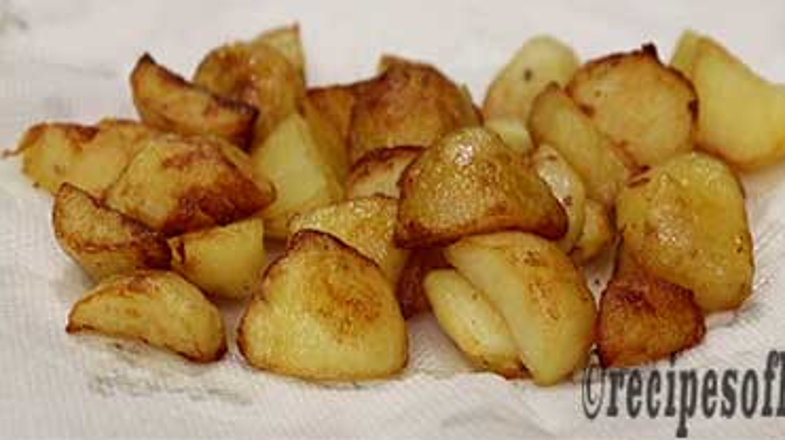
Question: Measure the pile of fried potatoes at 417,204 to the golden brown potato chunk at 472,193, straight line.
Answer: roughly 1.4cm

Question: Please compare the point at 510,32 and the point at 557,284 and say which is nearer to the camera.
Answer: the point at 557,284

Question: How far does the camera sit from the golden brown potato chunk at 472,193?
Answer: roughly 60.2cm

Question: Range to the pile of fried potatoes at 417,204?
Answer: roughly 60.5cm

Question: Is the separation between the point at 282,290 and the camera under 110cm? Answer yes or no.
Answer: yes

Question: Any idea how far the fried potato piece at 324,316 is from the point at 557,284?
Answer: roughly 5.8cm

